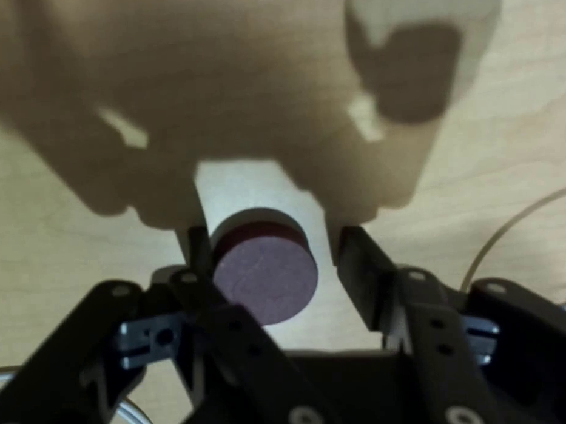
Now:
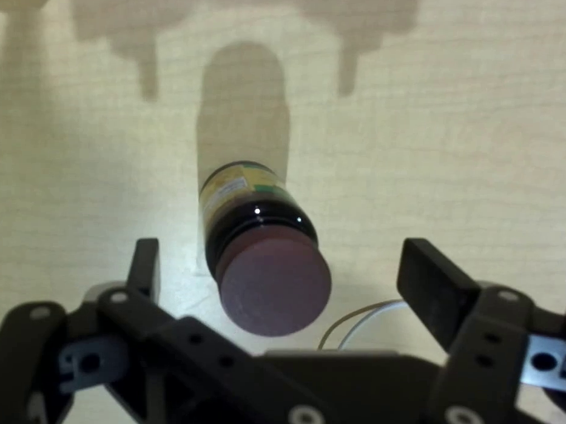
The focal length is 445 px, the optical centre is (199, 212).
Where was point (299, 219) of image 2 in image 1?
moved
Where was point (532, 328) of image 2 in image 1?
on the gripper
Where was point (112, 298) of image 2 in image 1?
on the gripper
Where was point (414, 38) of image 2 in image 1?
out of view
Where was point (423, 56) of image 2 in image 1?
out of view
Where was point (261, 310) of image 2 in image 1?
moved
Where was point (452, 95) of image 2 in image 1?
out of view
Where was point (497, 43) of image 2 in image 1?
out of view
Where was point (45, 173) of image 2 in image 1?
out of view
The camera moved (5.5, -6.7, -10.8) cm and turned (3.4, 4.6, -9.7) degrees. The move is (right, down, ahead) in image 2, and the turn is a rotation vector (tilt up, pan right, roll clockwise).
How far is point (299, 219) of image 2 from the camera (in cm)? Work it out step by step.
Same point in image 1: it moved, so can't triangulate
Depth ≈ 17.3 cm
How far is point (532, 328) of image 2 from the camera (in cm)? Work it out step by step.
Same point in image 1: it moves with the camera, so can't triangulate
Depth ≈ 10.5 cm
